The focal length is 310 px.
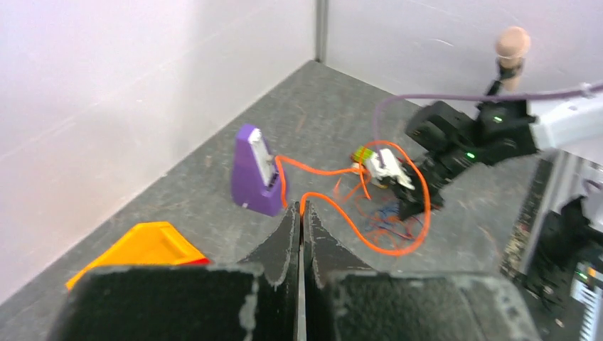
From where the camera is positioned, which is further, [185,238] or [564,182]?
[564,182]

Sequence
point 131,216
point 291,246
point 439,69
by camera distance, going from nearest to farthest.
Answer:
point 291,246 → point 131,216 → point 439,69

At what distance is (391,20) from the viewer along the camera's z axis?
809 millimetres

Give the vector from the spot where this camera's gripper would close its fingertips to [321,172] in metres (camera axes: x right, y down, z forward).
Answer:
(0.037, -0.014, 0.575)

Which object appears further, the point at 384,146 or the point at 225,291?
the point at 384,146

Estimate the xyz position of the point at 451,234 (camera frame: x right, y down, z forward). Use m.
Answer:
(0.300, 0.133, 0.629)

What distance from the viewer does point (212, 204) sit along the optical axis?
2.208 ft

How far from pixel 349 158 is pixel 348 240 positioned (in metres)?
0.217

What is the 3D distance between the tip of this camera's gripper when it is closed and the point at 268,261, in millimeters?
69

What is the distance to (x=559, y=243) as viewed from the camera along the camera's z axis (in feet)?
1.821

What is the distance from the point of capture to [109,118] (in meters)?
0.558

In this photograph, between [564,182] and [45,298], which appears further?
[564,182]

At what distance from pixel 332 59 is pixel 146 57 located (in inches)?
24.11

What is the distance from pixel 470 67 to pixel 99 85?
2.661 ft

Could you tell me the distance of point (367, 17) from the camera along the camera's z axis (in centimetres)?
84.4

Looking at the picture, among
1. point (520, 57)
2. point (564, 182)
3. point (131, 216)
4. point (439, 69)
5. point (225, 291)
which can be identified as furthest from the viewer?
point (439, 69)

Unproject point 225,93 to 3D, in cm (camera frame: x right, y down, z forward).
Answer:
(-20.4, -19.4, 76.8)

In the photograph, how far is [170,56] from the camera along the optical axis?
59.7 centimetres

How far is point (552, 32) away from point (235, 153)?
0.684 m

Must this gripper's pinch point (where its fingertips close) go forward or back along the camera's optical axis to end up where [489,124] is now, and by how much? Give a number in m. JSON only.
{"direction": "forward", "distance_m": 0.274}

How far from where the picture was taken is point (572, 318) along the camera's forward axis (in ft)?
1.734

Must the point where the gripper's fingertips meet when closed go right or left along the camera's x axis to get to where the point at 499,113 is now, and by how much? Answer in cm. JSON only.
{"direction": "right", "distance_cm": 27.2}

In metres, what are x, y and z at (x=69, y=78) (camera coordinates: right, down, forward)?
(-0.372, -0.145, 0.475)

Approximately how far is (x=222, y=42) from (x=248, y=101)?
0.657ft

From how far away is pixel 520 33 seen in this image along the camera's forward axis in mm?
513

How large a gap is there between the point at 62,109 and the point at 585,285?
966 mm

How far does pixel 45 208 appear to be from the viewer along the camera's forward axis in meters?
0.542
